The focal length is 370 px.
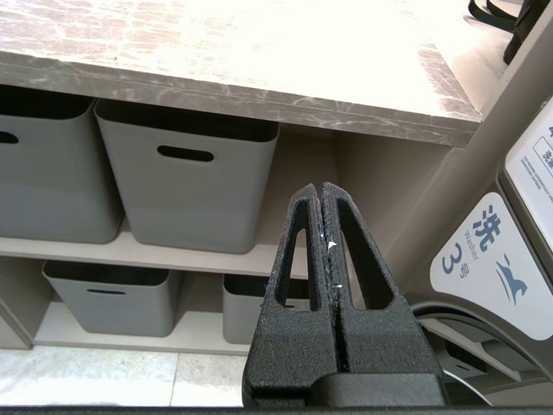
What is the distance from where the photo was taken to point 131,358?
40.00 inches

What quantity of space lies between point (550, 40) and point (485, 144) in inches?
5.14

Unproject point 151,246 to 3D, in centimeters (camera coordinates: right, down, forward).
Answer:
(-24.4, 7.7, 73.2)

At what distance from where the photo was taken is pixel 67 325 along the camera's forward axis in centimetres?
101.1

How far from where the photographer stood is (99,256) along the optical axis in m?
0.706

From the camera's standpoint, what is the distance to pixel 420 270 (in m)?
0.514

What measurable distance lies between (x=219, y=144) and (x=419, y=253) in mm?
346

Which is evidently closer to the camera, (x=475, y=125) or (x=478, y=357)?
(x=475, y=125)

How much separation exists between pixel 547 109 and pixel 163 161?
1.519ft

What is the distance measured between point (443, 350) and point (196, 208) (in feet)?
1.599

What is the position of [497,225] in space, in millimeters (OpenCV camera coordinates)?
(211, 17, 346)

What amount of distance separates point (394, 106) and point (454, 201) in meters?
0.178

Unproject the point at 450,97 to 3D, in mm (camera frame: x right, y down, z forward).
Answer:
(207, -131, 436)

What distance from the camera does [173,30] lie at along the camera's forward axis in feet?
1.422

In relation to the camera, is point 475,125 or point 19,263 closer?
point 475,125

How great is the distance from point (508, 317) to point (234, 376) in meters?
0.851

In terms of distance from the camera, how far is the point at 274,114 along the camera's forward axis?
0.402 metres

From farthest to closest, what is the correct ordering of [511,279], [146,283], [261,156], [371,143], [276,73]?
[146,283]
[371,143]
[261,156]
[276,73]
[511,279]

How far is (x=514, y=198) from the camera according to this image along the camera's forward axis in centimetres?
32.9

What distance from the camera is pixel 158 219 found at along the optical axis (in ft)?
2.177

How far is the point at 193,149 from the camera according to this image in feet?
1.723

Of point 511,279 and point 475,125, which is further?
point 475,125

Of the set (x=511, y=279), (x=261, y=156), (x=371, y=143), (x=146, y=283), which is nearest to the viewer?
(x=511, y=279)
